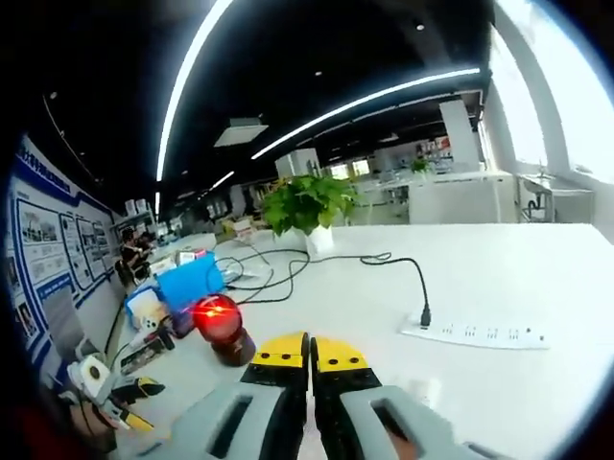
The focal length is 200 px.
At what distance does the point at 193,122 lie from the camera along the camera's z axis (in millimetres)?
2588

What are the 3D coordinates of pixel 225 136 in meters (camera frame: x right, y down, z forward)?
(-1.845, -1.981, 3.361)

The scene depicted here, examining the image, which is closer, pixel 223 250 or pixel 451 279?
pixel 451 279

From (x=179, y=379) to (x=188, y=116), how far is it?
3.591 metres

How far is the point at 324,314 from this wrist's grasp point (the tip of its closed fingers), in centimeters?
30.0

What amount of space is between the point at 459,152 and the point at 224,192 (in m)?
6.426

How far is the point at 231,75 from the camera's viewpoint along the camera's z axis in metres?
1.828

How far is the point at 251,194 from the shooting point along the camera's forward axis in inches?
219.70

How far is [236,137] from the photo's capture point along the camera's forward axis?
357.7 cm

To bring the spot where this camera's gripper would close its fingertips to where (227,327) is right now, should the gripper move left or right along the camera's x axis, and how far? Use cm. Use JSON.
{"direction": "left", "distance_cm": 16.3}

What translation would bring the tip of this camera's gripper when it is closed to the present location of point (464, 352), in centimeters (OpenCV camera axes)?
(20.1, 11.3, 7.6)

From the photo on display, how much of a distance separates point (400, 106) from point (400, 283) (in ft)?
16.282

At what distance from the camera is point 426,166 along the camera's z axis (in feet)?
9.555

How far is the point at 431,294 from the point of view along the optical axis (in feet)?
1.193

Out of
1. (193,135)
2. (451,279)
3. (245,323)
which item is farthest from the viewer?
(193,135)

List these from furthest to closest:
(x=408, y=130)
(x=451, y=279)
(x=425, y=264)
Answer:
(x=408, y=130) > (x=425, y=264) > (x=451, y=279)

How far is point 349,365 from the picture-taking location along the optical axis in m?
0.072

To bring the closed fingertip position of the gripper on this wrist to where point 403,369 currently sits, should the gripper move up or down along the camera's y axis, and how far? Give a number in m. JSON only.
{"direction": "down", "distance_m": 0.131}

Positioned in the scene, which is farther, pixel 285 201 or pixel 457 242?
pixel 285 201

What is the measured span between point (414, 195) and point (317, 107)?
3.552 metres

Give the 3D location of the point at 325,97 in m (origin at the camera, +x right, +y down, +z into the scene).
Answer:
(0.116, -2.566, 3.102)

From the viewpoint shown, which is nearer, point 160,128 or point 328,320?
point 328,320

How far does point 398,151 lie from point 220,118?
14.508 ft

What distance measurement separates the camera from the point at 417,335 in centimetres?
27.5

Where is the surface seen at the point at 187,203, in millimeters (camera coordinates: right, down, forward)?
(-3956, -994, 5127)

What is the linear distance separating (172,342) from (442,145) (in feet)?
19.646

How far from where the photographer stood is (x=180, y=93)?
4.747ft
